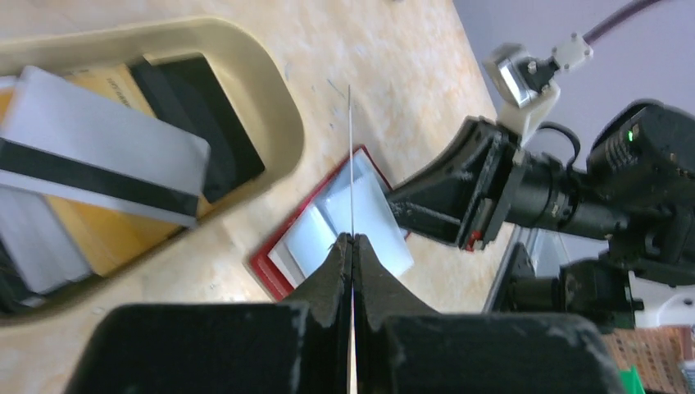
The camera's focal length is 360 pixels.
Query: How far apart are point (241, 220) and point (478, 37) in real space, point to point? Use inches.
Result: Around 21.6 in.
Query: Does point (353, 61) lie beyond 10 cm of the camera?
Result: Yes.
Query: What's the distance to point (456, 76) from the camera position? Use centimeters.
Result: Around 53.0 cm.
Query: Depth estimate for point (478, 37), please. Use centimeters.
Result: Around 60.3 cm.
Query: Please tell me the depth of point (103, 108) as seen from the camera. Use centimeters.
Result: Around 17.0 cm.
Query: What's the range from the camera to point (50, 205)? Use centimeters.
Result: Around 14.9 cm.
